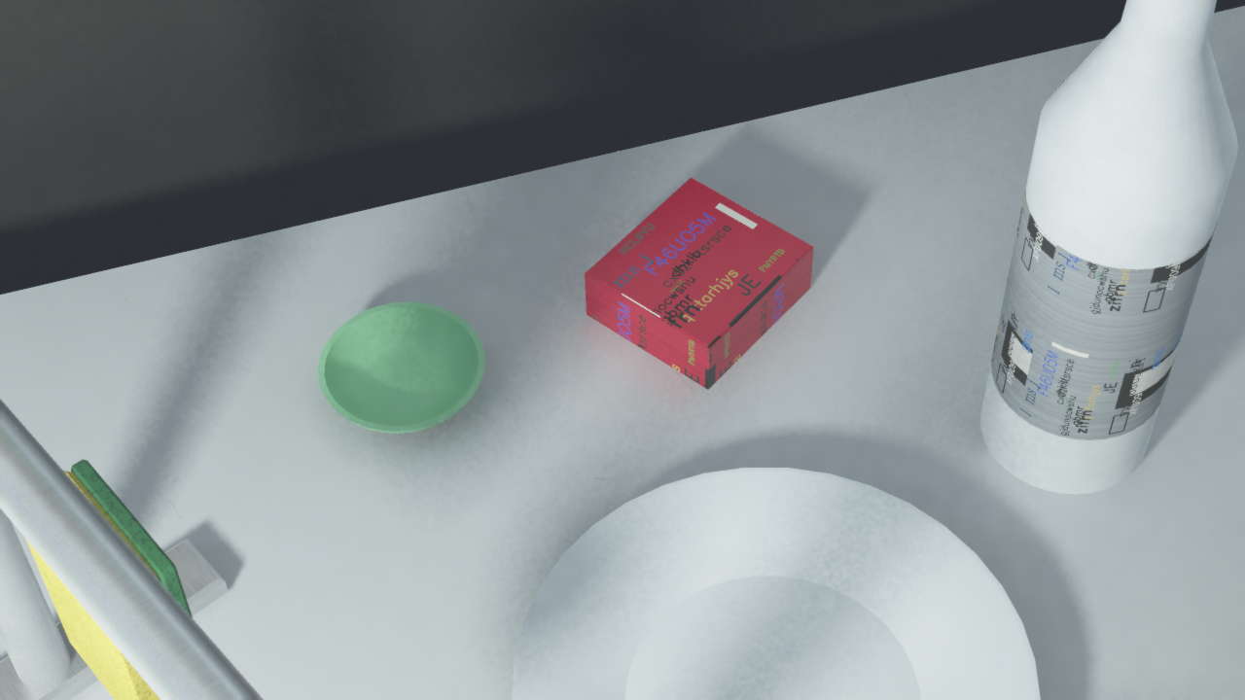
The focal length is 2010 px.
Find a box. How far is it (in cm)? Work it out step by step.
Location: (698, 282)
Opposite edges: (634, 343), (760, 217)
Span in pixels = sqrt((760 - 634)^2 + (343 - 217)^2) = 178 px
Actual span: about 8.7 cm
Distance = focal length * actual span / span in pixels = 2010 * 8.7 / 178 = 98.2 cm
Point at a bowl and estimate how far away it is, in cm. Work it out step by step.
Location: (401, 367)
Opposite edges: (318, 375), (483, 360)
Span in pixels = sqrt((483 - 318)^2 + (375 - 360)^2) = 166 px
Actual span: about 7.6 cm
Distance = focal length * actual span / span in pixels = 2010 * 7.6 / 166 = 92.0 cm
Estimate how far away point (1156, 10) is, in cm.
71.2
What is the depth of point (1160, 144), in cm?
74.1
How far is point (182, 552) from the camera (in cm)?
86.9
